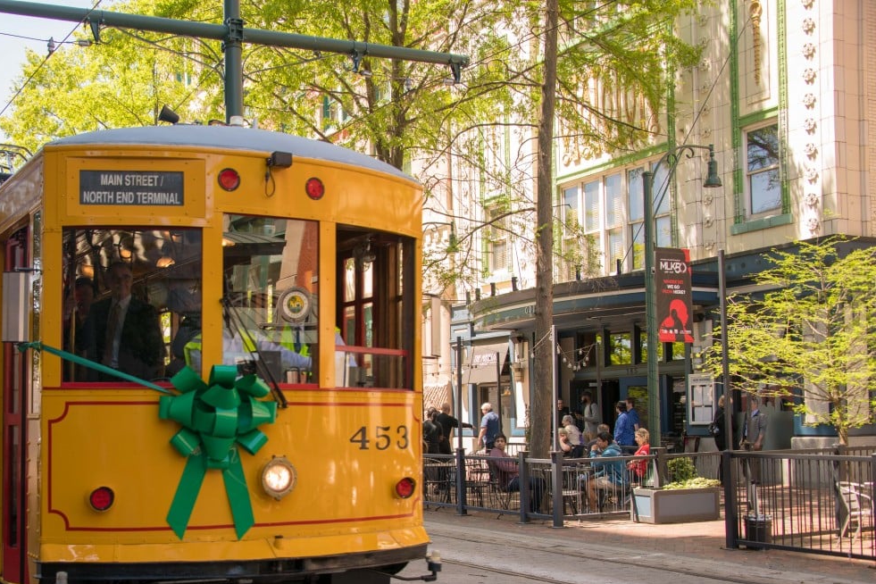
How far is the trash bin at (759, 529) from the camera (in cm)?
1157.8
